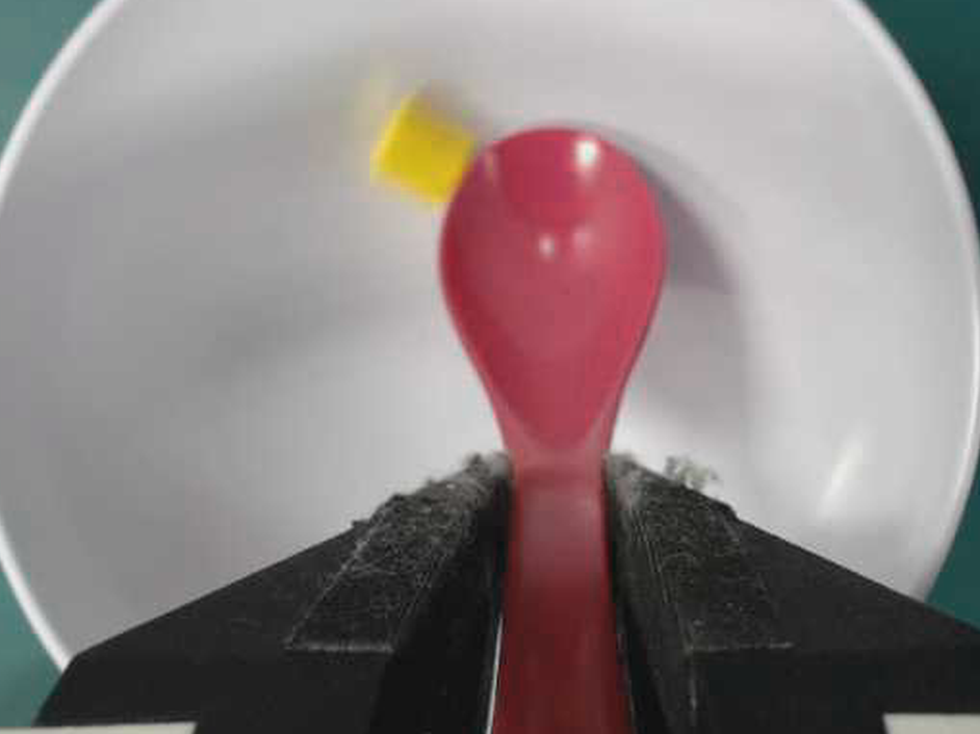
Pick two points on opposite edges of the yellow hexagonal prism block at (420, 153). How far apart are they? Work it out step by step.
Real size ≈ 1.7 cm
Opposite edges: (402, 189), (443, 111)
Apparent size = √((443 − 402)² + (189 − 111)²) = 88 px
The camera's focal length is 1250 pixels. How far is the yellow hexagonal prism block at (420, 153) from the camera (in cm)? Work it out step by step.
Depth = focal length × real size / apparent size = 1250 × 1.7 / 88 = 24.1 cm
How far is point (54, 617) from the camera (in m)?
0.190
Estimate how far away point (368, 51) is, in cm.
22.5
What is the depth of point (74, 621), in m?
0.192
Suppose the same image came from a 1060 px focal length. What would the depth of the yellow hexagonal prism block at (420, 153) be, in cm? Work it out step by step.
Depth = focal length × real size / apparent size = 1060 × 1.7 / 88 = 20.5 cm
